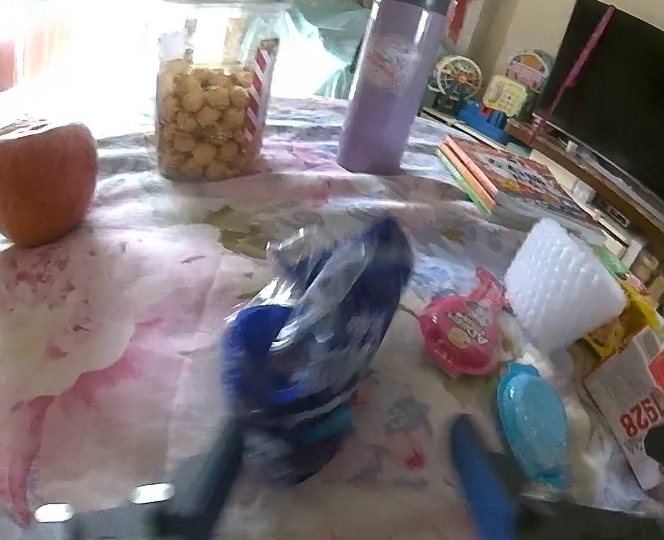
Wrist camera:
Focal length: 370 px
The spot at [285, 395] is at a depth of nine centimetres.
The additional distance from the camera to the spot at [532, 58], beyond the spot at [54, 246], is one hundred nineteen centimetres.
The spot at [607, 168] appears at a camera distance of one hundred sixteen centimetres.
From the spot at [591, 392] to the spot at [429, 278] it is twelve centimetres.
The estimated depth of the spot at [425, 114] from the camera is one hundred sixty-three centimetres.
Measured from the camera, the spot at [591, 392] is seventeen centimetres away.
